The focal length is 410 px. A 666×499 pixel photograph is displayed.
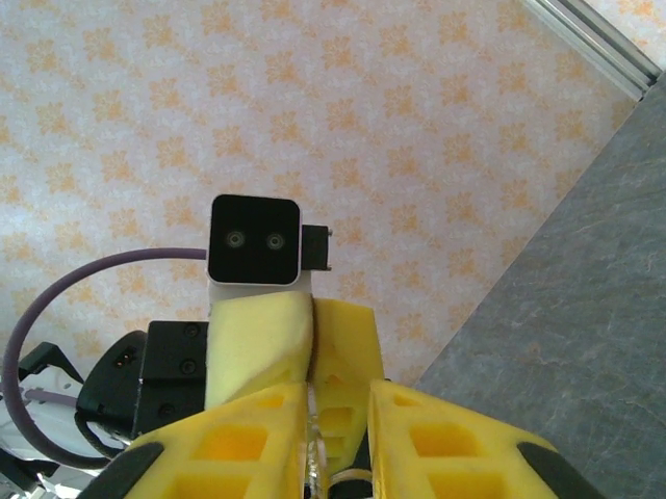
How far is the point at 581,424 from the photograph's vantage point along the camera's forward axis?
33.4 centimetres

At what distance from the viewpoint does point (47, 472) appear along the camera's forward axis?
35.8 centimetres

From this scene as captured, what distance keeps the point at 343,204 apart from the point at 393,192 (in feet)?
0.276

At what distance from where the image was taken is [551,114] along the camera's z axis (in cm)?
65.8

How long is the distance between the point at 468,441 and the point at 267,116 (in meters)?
0.642

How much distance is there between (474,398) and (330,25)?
1.887 ft

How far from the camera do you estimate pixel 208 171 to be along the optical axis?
65.8 centimetres

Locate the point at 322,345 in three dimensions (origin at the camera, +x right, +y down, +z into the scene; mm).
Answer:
(-3, 23, 94)

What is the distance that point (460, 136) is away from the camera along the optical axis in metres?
0.660

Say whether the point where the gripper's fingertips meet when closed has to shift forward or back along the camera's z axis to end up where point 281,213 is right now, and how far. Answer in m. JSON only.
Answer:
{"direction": "forward", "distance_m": 0.100}

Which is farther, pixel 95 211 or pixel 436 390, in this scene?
pixel 95 211

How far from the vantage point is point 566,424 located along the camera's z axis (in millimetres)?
346

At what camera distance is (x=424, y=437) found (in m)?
0.071

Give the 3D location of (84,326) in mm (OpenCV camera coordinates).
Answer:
(-432, 138, 689)

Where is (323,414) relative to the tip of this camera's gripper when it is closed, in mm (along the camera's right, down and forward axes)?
(-4, 8, 12)

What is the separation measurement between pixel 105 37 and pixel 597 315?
30.21 inches

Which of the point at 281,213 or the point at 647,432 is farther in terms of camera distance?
the point at 647,432

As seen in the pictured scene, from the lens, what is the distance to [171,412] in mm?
152

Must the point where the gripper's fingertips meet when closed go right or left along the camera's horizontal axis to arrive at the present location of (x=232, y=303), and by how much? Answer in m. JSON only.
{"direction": "left", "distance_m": 0.029}

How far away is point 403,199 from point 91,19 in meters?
0.564

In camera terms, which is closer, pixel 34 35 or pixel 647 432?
pixel 647 432

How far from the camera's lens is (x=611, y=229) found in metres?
0.457

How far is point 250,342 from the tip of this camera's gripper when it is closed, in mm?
26

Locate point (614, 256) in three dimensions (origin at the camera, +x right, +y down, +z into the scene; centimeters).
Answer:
(29.2, 1.1, 42.4)

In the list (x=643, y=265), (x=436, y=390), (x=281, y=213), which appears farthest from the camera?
(x=436, y=390)

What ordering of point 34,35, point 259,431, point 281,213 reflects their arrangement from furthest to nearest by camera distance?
point 34,35, point 281,213, point 259,431

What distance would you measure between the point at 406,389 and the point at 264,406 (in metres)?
0.029
